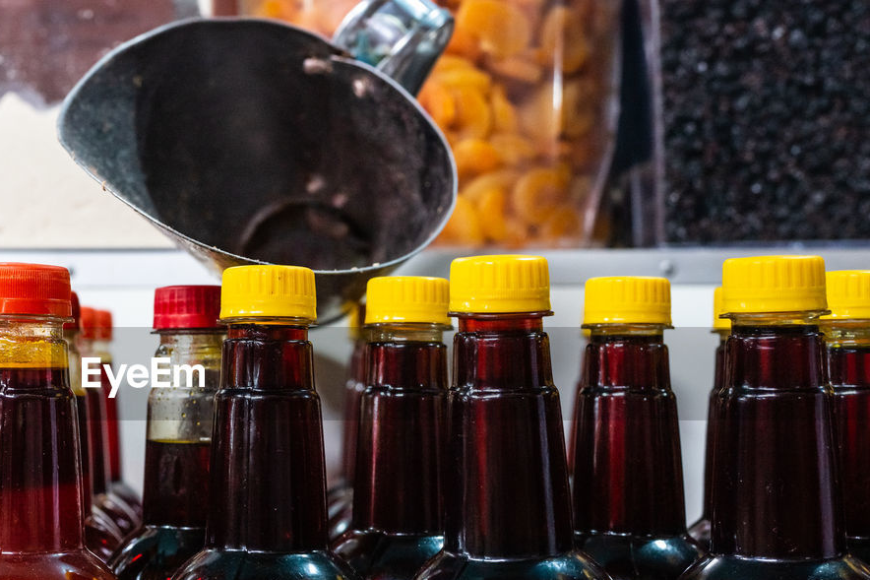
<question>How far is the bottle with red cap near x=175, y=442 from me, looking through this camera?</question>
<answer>About 0.577 m</answer>
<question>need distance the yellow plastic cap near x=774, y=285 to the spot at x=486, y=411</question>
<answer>About 0.091 m</answer>
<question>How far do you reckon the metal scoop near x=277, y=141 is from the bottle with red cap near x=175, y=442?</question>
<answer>About 0.179 m</answer>
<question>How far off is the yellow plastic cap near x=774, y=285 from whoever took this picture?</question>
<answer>About 0.482 m</answer>
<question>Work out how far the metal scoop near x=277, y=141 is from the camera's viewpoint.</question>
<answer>About 0.701 m</answer>
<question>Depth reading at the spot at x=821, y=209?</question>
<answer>About 0.820 m</answer>
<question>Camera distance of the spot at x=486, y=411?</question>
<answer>About 0.499 m</answer>
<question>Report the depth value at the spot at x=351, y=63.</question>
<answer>About 0.653 m</answer>
